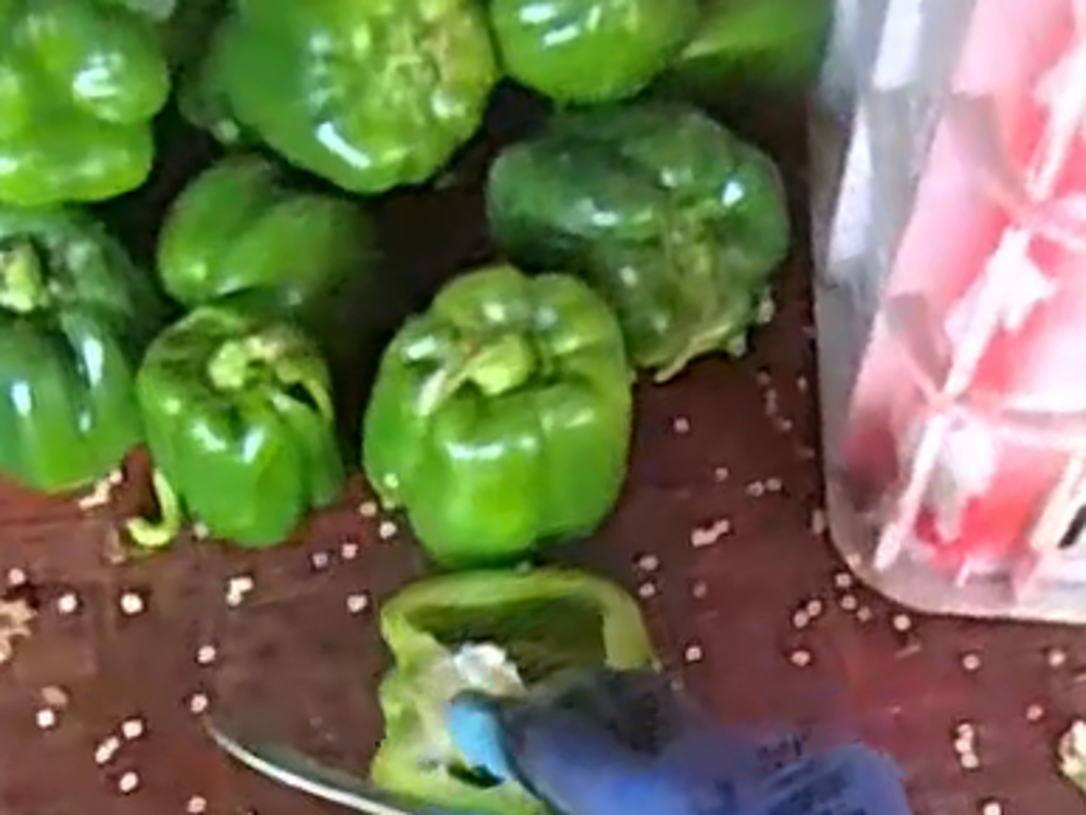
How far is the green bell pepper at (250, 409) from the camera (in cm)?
57.3
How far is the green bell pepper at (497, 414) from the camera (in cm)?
57.4
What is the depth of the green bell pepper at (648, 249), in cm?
61.1
